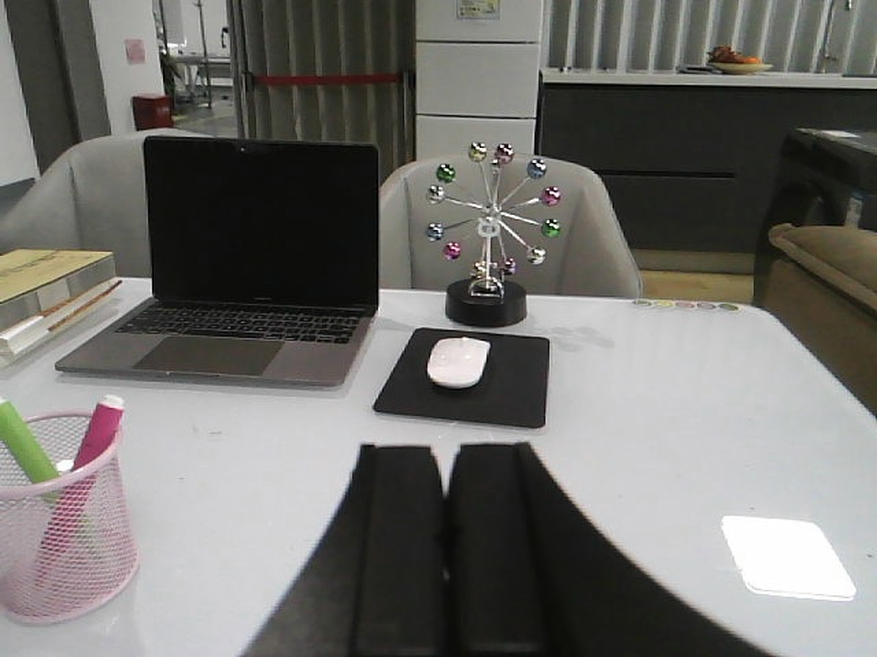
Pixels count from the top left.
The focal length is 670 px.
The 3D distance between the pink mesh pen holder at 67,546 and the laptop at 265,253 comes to 0.51m.
